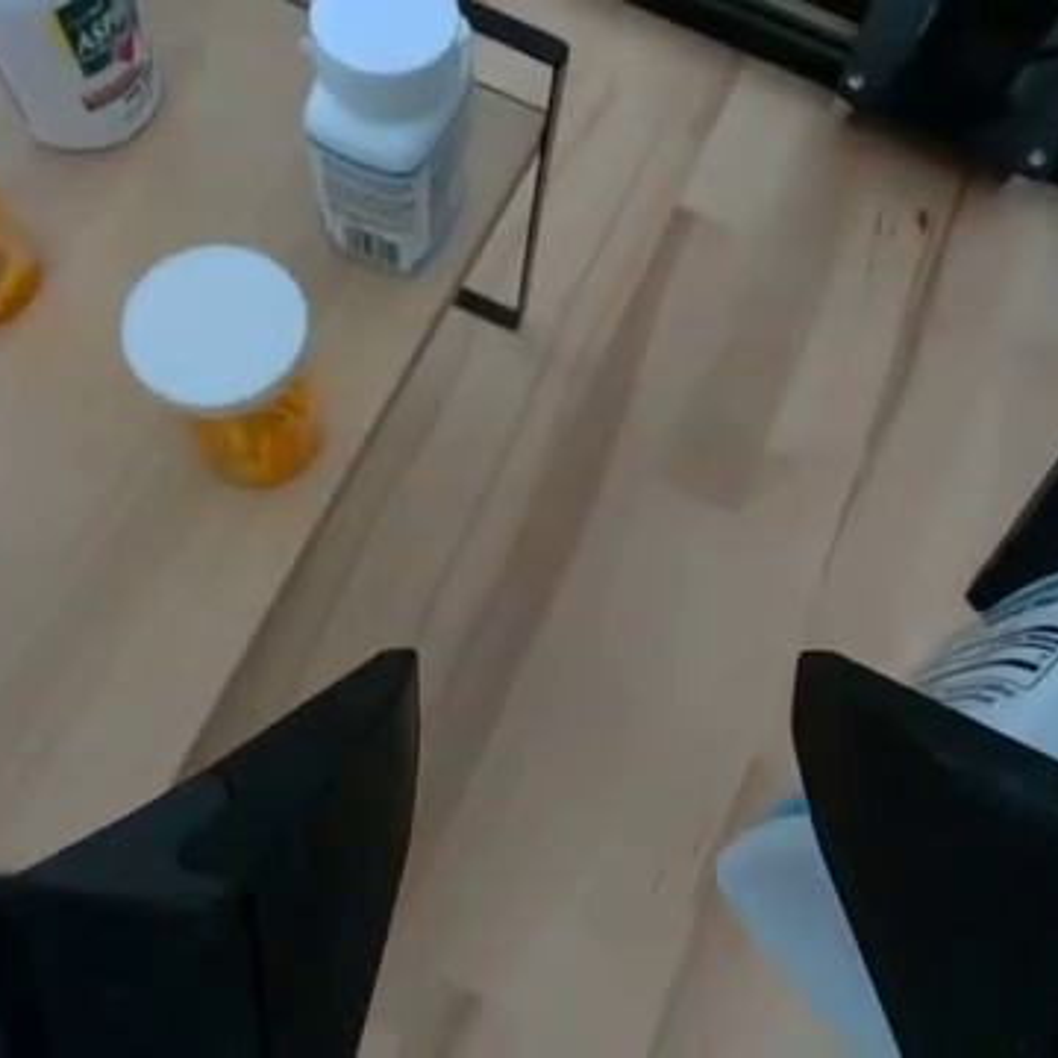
Could the gripper sweep through the whole left half of the photo and hit the white cap located at 218,307?
Yes.
In image terms, which way, right or left, should the gripper shift to go from the white bottle located at 389,101 over to the white cap located at 218,307?
Left.
Treated as a south-up map, would the white bottle located at 389,101 lie to the south of the white cap located at 218,307?
Yes.
Cropping in from just one edge, from which edge, bottom or top, would the white bottle located at 389,101 survive longer than the white cap located at 218,307?
Bottom.
